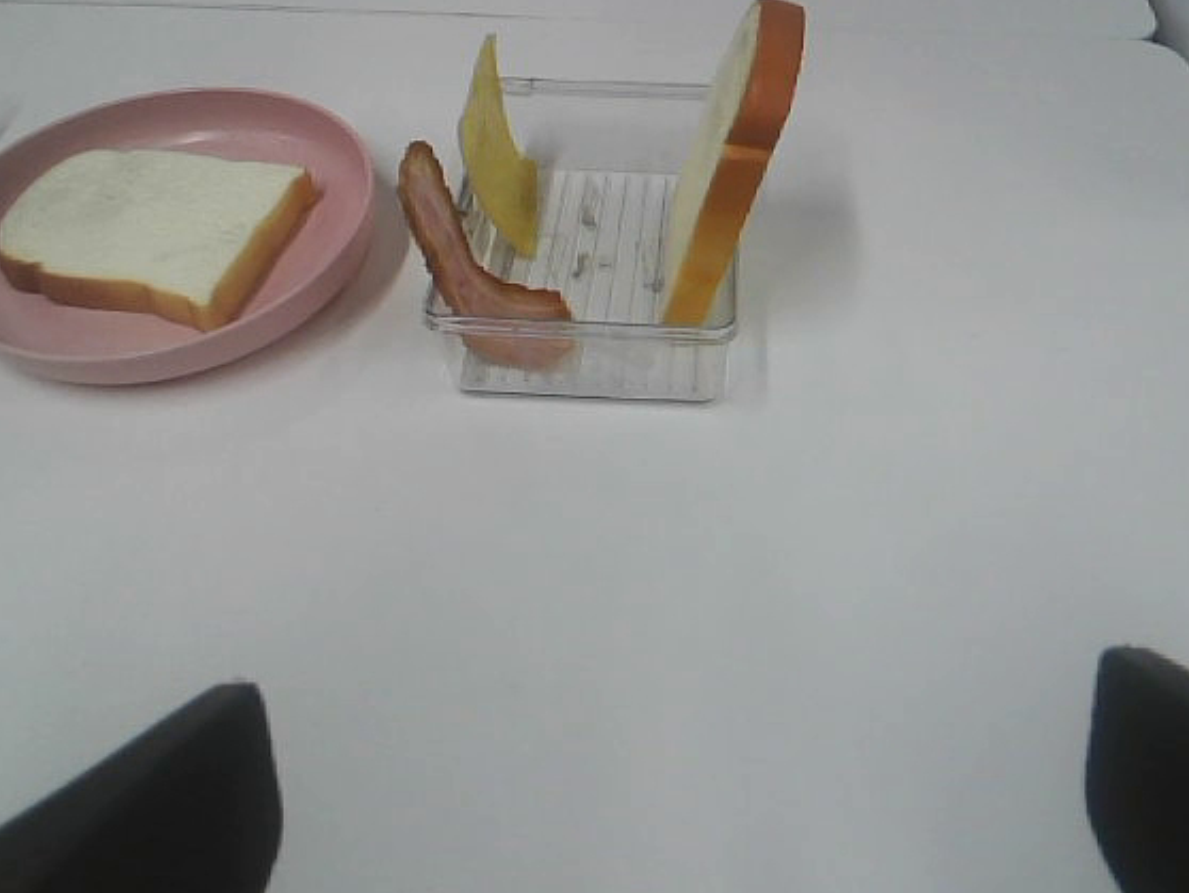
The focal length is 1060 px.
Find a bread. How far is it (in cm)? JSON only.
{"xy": [165, 233], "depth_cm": 51.3}
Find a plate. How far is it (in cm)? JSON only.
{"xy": [60, 342], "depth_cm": 49.4}
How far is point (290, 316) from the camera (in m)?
0.486
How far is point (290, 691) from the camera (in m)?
0.387
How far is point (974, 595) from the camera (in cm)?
41.4
